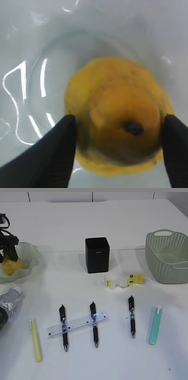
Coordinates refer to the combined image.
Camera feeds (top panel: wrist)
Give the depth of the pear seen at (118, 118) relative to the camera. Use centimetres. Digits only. 10
